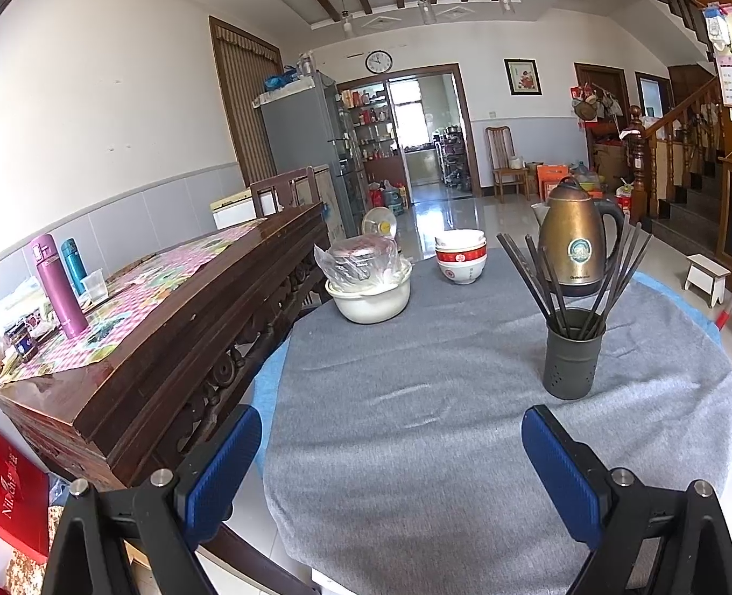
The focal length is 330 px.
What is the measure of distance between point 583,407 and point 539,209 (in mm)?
416

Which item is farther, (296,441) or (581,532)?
(296,441)

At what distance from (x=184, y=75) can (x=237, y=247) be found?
198.7 cm

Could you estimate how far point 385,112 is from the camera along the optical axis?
165.24 inches

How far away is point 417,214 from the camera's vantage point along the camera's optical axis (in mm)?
4100

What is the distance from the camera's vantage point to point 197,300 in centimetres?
47.1

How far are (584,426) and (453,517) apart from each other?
0.197m

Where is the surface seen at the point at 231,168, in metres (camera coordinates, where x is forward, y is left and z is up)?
(2.284, 1.050, 1.002)

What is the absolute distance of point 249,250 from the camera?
0.647 metres

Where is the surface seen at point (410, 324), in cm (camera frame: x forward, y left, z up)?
(62.9, -8.5, -5.3)

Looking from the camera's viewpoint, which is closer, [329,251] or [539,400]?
[539,400]

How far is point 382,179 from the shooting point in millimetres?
4523

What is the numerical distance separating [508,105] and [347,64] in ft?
7.720

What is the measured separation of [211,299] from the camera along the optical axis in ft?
1.665

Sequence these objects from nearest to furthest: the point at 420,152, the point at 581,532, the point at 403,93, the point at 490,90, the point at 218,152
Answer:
1. the point at 581,532
2. the point at 218,152
3. the point at 490,90
4. the point at 403,93
5. the point at 420,152

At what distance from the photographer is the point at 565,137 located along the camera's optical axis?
3818 mm

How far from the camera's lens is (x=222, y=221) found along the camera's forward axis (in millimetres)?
1828
